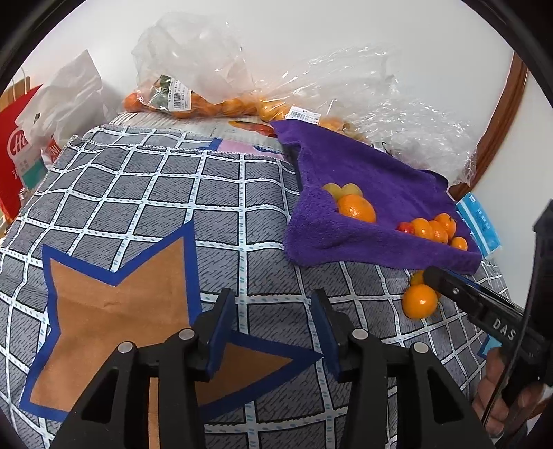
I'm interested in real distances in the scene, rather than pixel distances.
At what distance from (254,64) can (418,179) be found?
39.4cm

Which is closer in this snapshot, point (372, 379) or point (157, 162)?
point (372, 379)

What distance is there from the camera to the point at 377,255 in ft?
0.56

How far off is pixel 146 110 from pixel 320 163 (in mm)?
292

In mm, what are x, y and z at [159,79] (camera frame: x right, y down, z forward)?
(-161, -228, 205)

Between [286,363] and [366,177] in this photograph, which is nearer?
[286,363]

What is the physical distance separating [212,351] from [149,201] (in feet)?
0.44

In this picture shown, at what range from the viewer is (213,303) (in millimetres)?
114

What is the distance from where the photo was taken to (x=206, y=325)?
0.264 ft

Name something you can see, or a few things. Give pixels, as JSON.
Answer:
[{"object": "red paper bag", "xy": [14, 155]}]

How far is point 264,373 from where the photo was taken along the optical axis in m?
0.10

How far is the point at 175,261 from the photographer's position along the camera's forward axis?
0.12 meters

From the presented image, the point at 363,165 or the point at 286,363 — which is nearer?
the point at 286,363

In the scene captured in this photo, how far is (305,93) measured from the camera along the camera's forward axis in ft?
1.01

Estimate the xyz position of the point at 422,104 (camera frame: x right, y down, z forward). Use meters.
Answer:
(0.284, -0.256, 0.263)

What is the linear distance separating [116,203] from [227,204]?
0.320 feet

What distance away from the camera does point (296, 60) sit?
28.7 centimetres

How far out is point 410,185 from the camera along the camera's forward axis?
1.094ft
